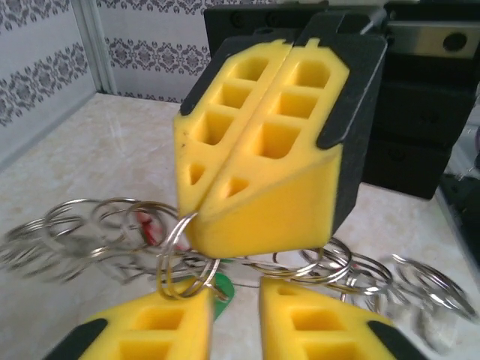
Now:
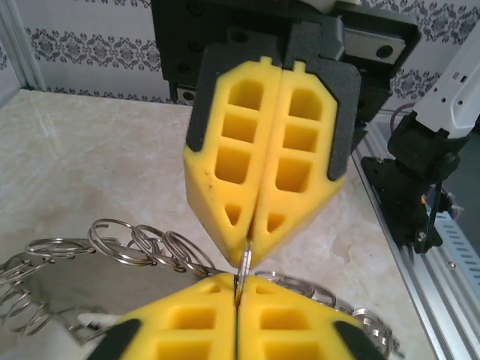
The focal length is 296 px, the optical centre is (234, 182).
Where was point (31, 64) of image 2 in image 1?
[106, 71]
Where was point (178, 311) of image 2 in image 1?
on the gripper
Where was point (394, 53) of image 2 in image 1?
moved
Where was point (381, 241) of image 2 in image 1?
[462, 269]
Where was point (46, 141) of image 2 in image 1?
[114, 140]
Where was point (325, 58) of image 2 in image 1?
moved
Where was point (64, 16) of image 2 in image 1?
[139, 26]
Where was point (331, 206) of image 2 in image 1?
[400, 224]
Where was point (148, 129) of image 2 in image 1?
hidden
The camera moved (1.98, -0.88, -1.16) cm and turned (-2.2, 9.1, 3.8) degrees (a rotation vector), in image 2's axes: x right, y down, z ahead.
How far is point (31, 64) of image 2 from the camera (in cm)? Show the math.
Match in image 1: (106, 71)
Lens distortion: small
Without the rotation = (106, 71) rotated by (2.2, -9.1, -3.8) degrees = (34, 58)
Disparity in y = 58 - 64 = -6 px, too small to triangulate
Estimated depth ≈ 67.5 cm
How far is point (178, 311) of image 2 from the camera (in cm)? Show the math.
Match in image 1: it moves with the camera, so can't triangulate
Estimated depth ≈ 7.1 cm
